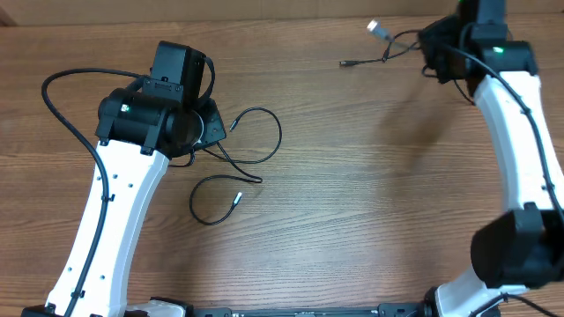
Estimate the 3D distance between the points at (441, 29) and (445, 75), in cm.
7.8
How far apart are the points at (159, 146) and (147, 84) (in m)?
0.103
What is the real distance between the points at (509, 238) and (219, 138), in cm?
39.5
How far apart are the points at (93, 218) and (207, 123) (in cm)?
24.5
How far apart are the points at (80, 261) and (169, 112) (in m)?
0.173
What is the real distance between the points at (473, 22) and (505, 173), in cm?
22.7
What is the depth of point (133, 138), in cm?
41.6
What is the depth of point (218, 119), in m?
0.602
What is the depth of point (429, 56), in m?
0.694
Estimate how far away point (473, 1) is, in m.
0.564
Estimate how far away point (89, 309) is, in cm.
37.9
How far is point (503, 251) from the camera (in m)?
0.442
